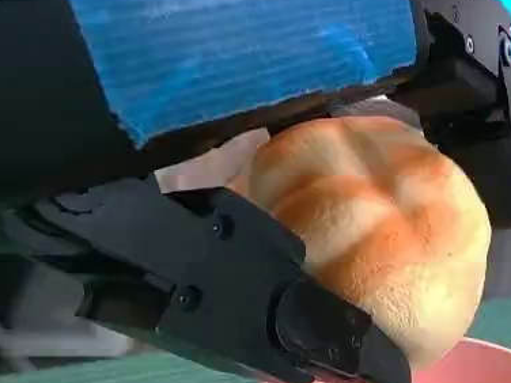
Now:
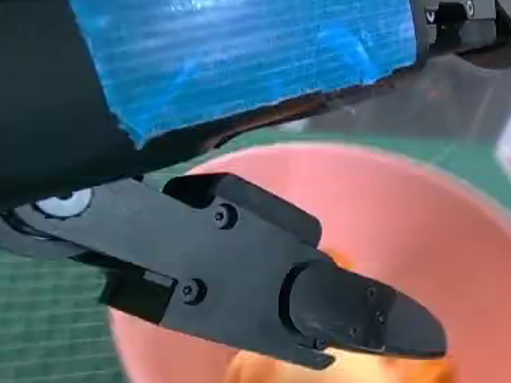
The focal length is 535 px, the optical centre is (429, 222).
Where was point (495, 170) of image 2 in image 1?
out of view
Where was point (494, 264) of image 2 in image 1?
out of view
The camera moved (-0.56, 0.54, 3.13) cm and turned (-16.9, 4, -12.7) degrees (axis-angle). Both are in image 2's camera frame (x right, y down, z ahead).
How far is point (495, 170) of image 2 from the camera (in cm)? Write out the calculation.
In image 1: out of view, so can't triangulate
Depth by eye ≈ 52.2 cm
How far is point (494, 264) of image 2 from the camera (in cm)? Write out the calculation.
In image 1: out of view, so can't triangulate
Depth by eye ≈ 29.3 cm
